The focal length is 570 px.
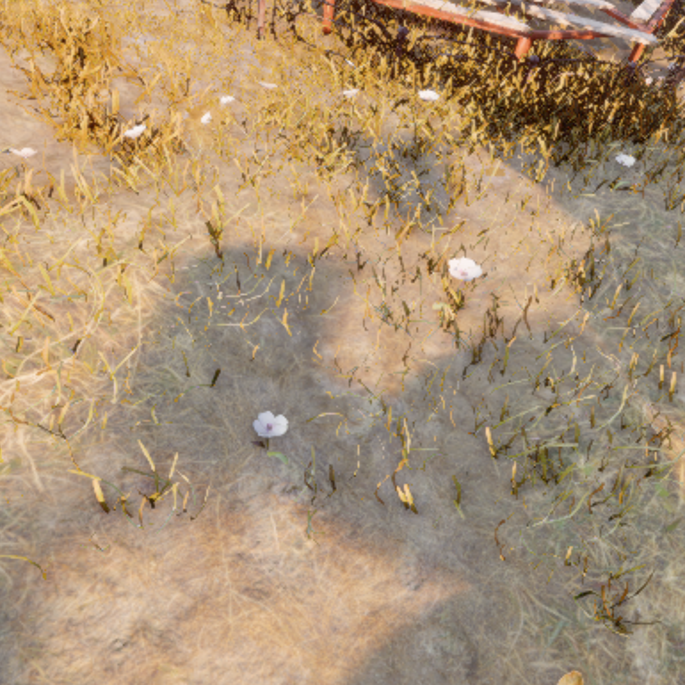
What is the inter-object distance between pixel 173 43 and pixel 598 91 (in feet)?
20.7

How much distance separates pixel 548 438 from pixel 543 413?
0.87 ft

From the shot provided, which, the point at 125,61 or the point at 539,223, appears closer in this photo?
the point at 539,223

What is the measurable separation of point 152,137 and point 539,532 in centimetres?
556

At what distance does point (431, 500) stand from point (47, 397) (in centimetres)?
278

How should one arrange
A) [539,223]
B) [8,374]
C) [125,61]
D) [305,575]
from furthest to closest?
[125,61], [539,223], [8,374], [305,575]

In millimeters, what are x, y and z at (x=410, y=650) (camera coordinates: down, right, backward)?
(1923, 435, -3433)

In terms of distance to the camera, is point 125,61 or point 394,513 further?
point 125,61

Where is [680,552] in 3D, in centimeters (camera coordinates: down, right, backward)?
(157, 253, -386)

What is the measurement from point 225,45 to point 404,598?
7754mm

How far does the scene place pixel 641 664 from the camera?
335 centimetres

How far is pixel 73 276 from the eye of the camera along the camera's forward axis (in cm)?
500

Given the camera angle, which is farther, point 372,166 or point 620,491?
point 372,166

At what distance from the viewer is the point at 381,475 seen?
4.32 m

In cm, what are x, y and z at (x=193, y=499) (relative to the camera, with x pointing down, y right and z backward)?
(109, -99, -405)

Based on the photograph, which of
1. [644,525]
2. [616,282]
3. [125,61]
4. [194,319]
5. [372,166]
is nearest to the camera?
[644,525]

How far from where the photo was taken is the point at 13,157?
6588mm

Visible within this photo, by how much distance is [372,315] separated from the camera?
17.0 ft

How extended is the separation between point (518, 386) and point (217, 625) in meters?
3.03

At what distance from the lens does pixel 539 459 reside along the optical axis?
174 inches

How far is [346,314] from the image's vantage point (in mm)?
5448

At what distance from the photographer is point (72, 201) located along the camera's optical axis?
18.5ft

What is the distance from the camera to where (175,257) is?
538 centimetres
